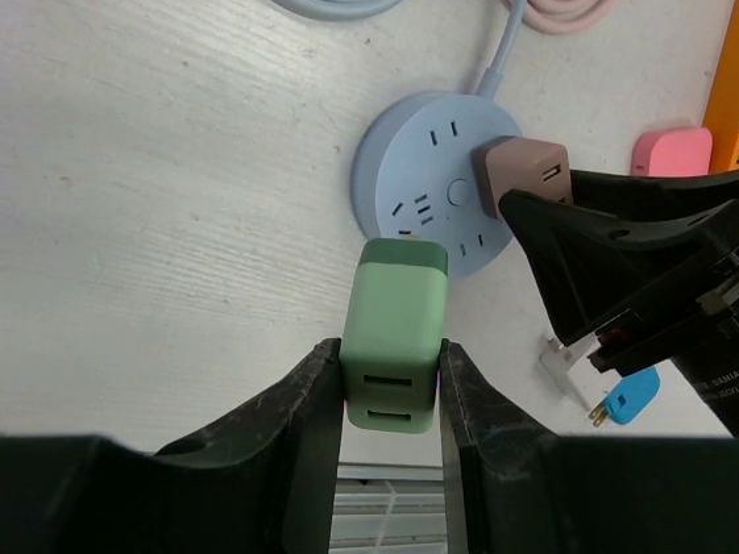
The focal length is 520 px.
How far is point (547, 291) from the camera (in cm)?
24.5
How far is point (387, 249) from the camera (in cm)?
15.3
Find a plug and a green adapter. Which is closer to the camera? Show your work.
Plug: at (507, 165), depth: about 25.2 cm
Green adapter: at (390, 344), depth: about 13.2 cm
Compare the depths: 13.2 < 25.2
Answer: green adapter
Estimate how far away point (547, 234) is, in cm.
23.4
